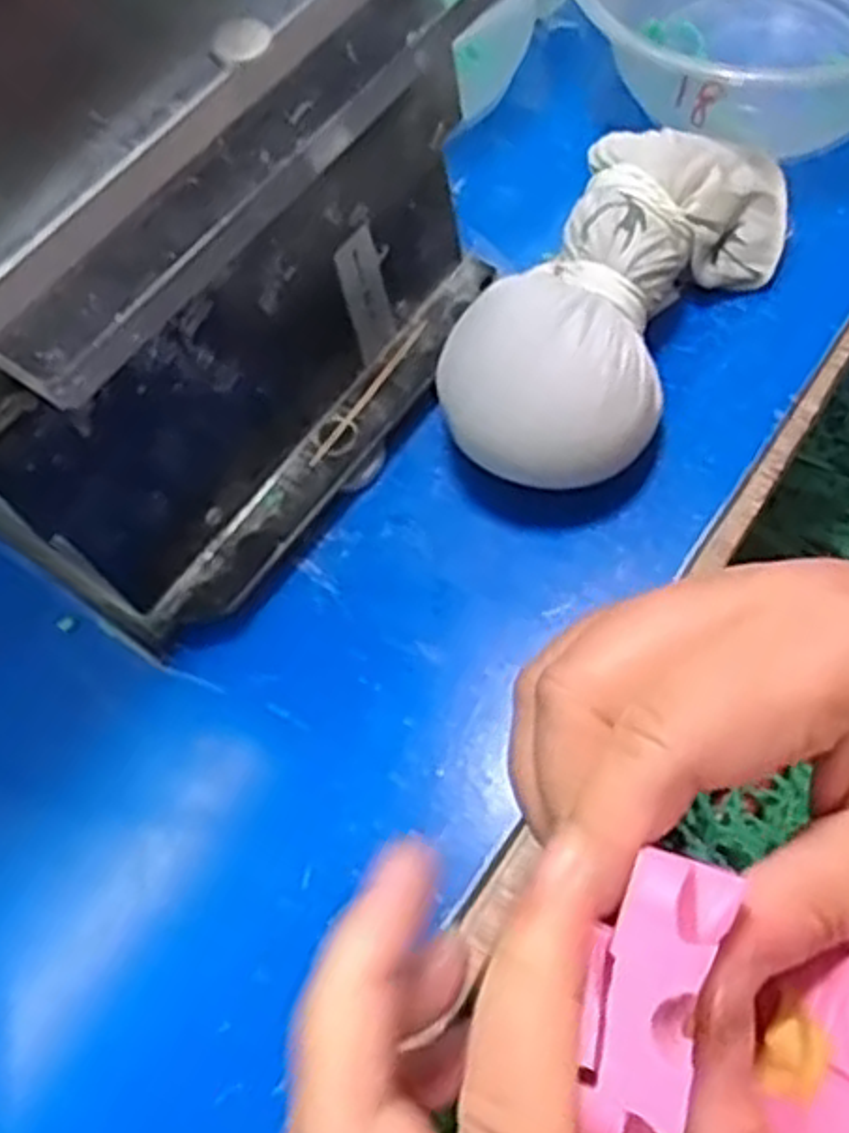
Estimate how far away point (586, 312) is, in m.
0.312
